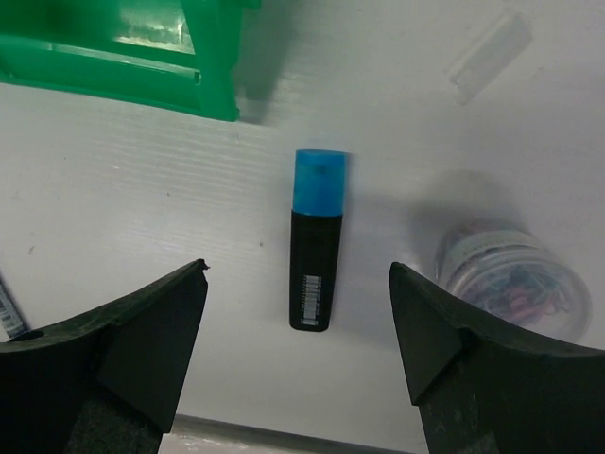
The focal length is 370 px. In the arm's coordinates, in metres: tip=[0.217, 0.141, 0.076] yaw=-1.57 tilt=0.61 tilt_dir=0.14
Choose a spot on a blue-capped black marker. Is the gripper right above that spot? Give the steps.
Blue-capped black marker: pixel (319, 175)
Going straight down, the gripper lands at: (309, 235)
Gap right in the image ≈ 0.005 m
Gap up in the image ≈ 0.032 m
Image right, in the arm's axes = (cos(yaw), sin(yaw)) = (cos(-1.57), sin(-1.57)) = (0.001, -1.000)
Image up, in the arm's axes = (-sin(yaw), cos(yaw)) = (1.000, 0.001)
Move = gap right * image right + gap up * image up = 0.005 * (0.001, -1.000) + 0.032 * (1.000, 0.001) = (0.032, -0.005) m
Goal = tip + move = (0.217, 0.141) + (0.032, -0.005) = (0.249, 0.136) m
Distance to move = sqrt(0.032^2 + (-0.005)^2) = 0.032 m
Lined up (within 0.02 m)? 0.032 >= 0.02, so no
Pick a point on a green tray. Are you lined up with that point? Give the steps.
Green tray: pixel (166, 54)
Going straight down, the gripper lands at: (309, 235)
Gap right in the image ≈ -0.057 m
Gap up in the image ≈ 0.086 m
Image right, in the arm's axes = (cos(yaw), sin(yaw)) = (cos(-1.57), sin(-1.57)) = (0.001, -1.000)
Image up, in the arm's axes = (-sin(yaw), cos(yaw)) = (1.000, 0.001)
Move = gap right * image right + gap up * image up = -0.057 * (0.001, -1.000) + 0.086 * (1.000, 0.001) = (0.086, 0.057) m
Goal = tip + move = (0.217, 0.141) + (0.086, 0.057) = (0.303, 0.198) m
Distance to move = sqrt(0.086^2 + 0.057^2) = 0.103 m
Lined up (within 0.02 m)? 0.103 >= 0.02, so no
